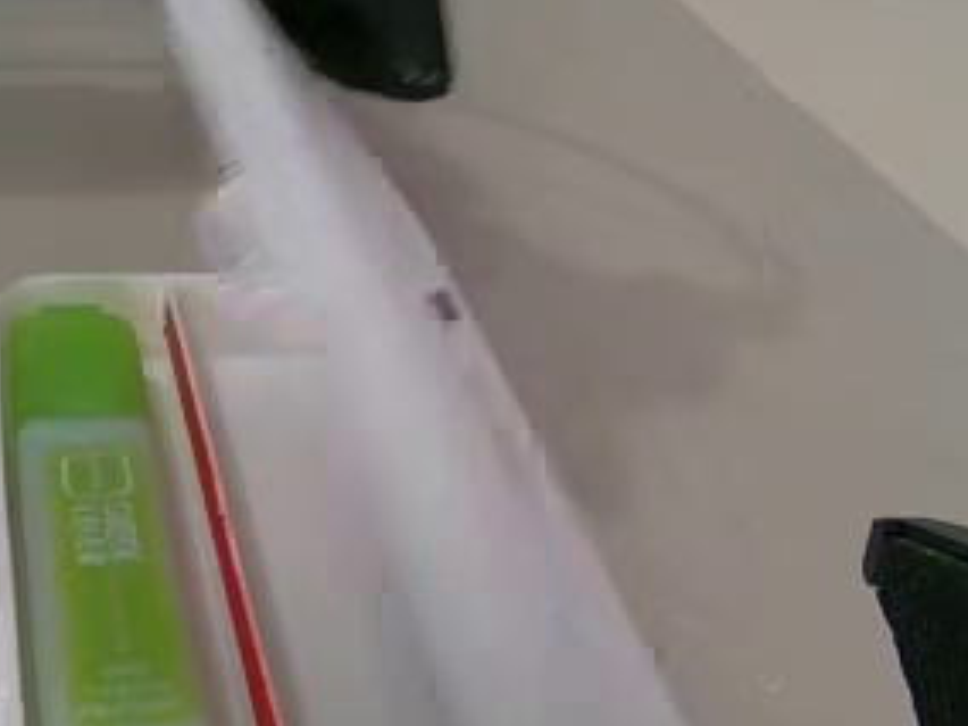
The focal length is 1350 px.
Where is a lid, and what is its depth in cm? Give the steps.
Pixel: (73, 363)
Edge pixels: (8, 368), (140, 357)
Span in pixels = √((140 − 8)² + (368 − 357)²) = 132 px
Actual span ≈ 2.6 cm
Distance from the camera = focal length × actual span ÷ span in pixels = 1350 × 2.6 ÷ 132 = 26.6 cm
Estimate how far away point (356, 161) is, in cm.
24.5
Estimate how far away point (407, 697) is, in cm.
22.5
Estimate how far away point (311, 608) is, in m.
0.239
